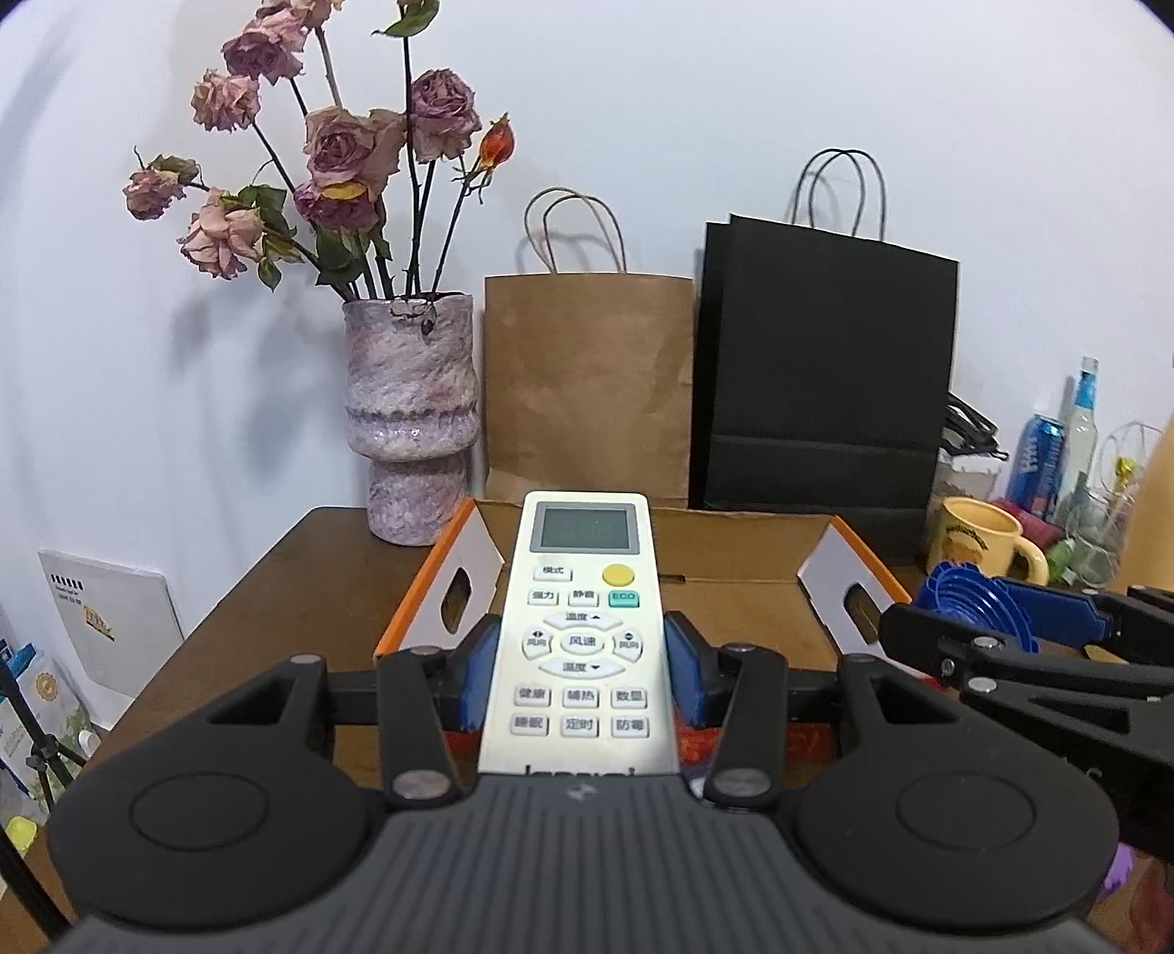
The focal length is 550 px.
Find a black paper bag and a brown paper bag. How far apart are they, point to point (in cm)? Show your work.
Black paper bag: pixel (822, 375), depth ≈ 46.2 cm
Brown paper bag: pixel (588, 390), depth ≈ 51.6 cm
Offset in the image plane ≈ 21.6 cm
Depth offset = 51.6 - 46.2 = 5.4 cm
Distance = sqrt(offset in the image plane^2 + depth offset^2) = sqrt(21.6^2 + 5.4^2) = 22.3 cm
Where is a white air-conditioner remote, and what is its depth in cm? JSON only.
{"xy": [584, 632], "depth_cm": 14.4}
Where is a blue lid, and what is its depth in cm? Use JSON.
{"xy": [969, 606], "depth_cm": 14.9}
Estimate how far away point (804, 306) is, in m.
0.444
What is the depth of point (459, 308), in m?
0.464
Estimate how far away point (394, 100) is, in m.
0.461
